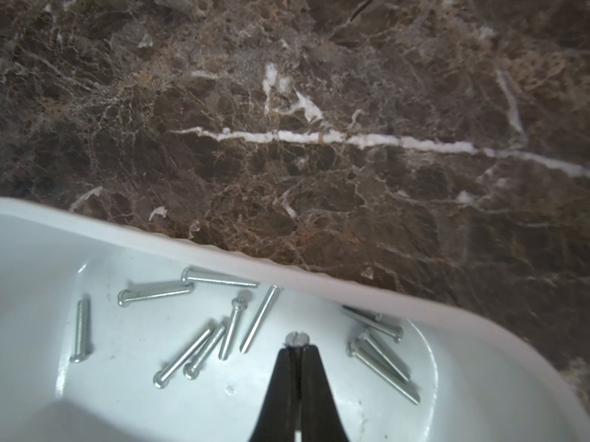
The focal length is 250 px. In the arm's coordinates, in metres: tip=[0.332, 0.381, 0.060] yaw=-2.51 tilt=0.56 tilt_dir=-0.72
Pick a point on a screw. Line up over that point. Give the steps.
Screw: at (238, 302)
Spot straight below the gripper: (304, 327)
Error right in the picture ≈ -0.037 m
Error up in the picture ≈ 0.012 m
Picture right, in the arm's axes = (cos(yaw), sin(yaw)) = (cos(-2.51), sin(-2.51)) = (-0.807, -0.590)
Picture up, in the arm's axes = (-sin(yaw), cos(yaw)) = (0.590, -0.807)
Move = error right × picture right + error up × picture up = -0.037 × (-0.807, -0.590) + 0.012 × (0.590, -0.807) = (0.037, 0.012) m
Goal = tip + move = (0.332, 0.381) + (0.037, 0.012) = (0.369, 0.393) m
Length of the move = √(0.037² + 0.012²) = 0.039 m
Lined up to begin with (within 0.02 m)? 0.039 ≥ 0.02, so no
